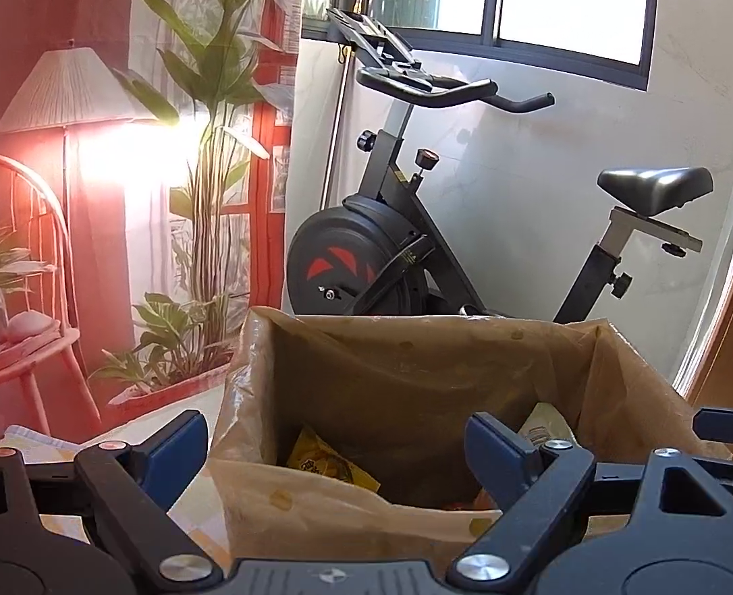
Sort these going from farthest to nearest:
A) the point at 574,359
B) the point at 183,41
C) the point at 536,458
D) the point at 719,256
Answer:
the point at 719,256, the point at 183,41, the point at 574,359, the point at 536,458

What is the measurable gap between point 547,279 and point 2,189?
1252 millimetres

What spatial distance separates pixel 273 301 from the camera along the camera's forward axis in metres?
1.151

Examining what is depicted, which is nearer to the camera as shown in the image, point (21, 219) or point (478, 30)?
point (21, 219)

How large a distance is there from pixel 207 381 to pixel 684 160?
122.1 centimetres

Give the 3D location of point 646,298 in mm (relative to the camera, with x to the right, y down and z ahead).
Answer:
(706, 2, 1130)

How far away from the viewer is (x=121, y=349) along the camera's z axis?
866 mm

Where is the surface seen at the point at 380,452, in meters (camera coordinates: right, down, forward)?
(0.013, 0.131, 0.413)

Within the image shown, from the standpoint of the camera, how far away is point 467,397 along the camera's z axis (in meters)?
0.407

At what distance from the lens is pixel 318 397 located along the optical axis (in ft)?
1.291

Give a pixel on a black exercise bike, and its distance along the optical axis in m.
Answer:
[411,243], 1.187 m

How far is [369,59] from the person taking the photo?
1042 millimetres

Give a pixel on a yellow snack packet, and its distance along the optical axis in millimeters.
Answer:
(323, 459), 376 millimeters

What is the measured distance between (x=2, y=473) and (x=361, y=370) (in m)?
0.323

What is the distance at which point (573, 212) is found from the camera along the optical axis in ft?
3.979

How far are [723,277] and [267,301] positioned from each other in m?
0.980

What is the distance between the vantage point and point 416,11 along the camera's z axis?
1.476m

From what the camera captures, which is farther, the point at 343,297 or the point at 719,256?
the point at 343,297

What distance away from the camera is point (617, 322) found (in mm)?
1192
